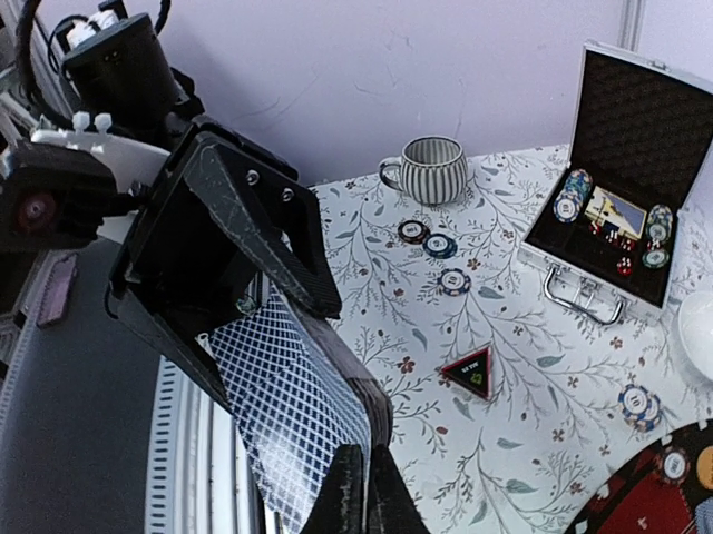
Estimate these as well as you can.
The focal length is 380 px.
In this image, which is closer: the surface at (293, 151) or the surface at (155, 393)? Tell me briefly.

Should be the surface at (155, 393).

From the camera's point of view, which is nearer: the surface at (263, 354) or the surface at (316, 129)? Tell me briefly.

The surface at (263, 354) is in front.

Estimate the camera's range to the surface at (387, 460). Measure in millimetres. Roughly is fine. Tell me briefly.

It's roughly 81 mm from the lens.

Compute the depth of the surface at (159, 433) in camera coordinates. Measure in millimetres. Roughly is fine. Tell me briefly.

The camera is 374 mm from the surface at (159, 433).

Work out how far the surface at (293, 151) is from the surface at (316, 129). Measure in millimetres. Roughly is fine. Tell me briefly.

About 61 mm, straight-line.

Let me check the distance from the surface at (397, 226) to the surface at (159, 433). Measure in millimetres. Roughly is fine. Tell me briefly.

The distance is about 416 mm.

